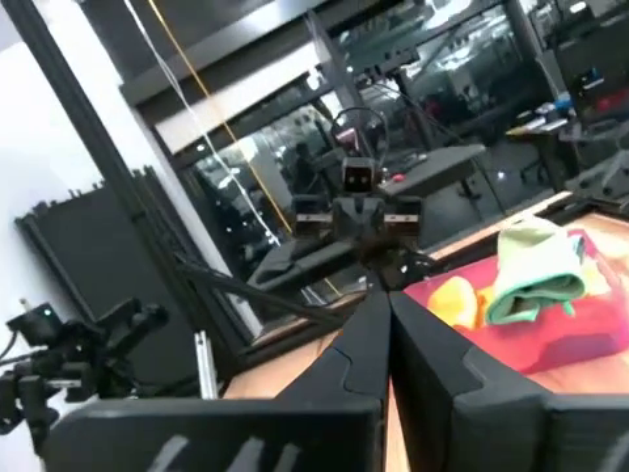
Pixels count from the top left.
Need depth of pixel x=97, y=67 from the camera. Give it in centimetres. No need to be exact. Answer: Roughly 372 centimetres
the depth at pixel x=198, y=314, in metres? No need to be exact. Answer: Roughly 0.81 metres
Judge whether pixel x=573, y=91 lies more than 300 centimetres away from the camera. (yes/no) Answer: No
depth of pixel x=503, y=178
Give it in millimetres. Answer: Roughly 3592 millimetres
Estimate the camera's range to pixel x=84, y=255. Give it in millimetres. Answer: Roughly 3087 millimetres
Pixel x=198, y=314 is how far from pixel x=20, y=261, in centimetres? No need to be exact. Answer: Roughly 256 centimetres
